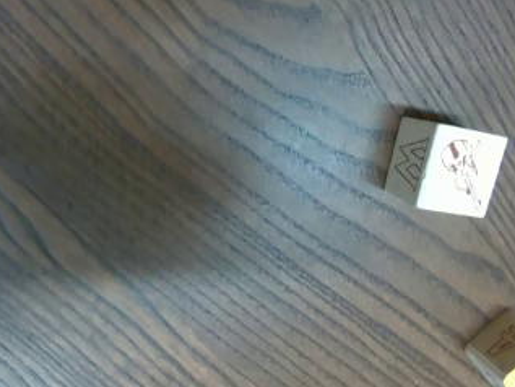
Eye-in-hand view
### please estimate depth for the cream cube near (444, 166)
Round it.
Approx. 19 centimetres

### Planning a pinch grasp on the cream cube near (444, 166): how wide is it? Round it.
Approx. 4 centimetres

